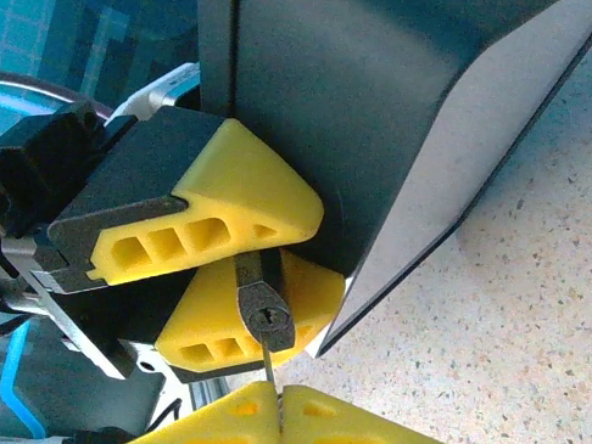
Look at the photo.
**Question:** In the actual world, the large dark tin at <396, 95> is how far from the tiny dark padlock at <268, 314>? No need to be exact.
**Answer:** 7 cm

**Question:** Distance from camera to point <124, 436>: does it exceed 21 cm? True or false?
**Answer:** True

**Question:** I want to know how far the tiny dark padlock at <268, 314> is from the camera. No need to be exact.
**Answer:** 13 cm

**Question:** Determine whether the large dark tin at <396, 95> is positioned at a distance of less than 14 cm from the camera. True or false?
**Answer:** True

